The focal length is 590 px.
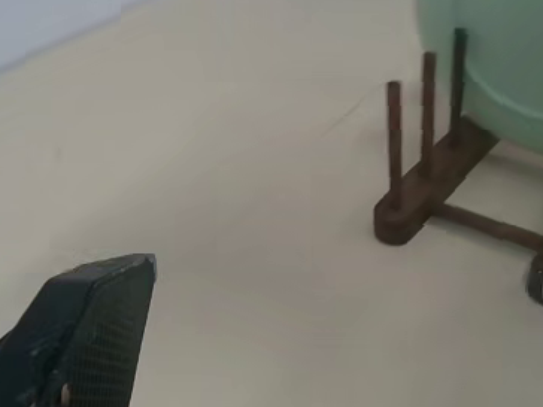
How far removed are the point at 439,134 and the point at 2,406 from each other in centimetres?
35.6

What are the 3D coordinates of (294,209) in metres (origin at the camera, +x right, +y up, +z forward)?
(0.014, -0.004, 0.358)

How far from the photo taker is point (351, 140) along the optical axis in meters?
0.401

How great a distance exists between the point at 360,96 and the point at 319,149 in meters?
0.071

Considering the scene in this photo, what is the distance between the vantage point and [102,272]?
0.280 feet

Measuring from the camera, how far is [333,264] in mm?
318

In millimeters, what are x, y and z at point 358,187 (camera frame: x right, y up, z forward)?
(54, 10, 361)

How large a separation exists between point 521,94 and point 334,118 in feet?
0.561

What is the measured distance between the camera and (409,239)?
320mm

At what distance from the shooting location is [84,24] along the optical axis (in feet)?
2.128

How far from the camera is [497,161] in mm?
357

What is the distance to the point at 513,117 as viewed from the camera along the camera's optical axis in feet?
0.918

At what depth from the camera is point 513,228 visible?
0.982 ft

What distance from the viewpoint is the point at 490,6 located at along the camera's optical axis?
0.260 m

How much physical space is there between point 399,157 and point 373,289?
6.9 cm

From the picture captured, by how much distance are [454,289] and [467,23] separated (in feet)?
0.419

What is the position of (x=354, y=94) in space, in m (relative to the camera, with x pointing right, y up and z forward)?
(0.063, 0.082, 0.448)
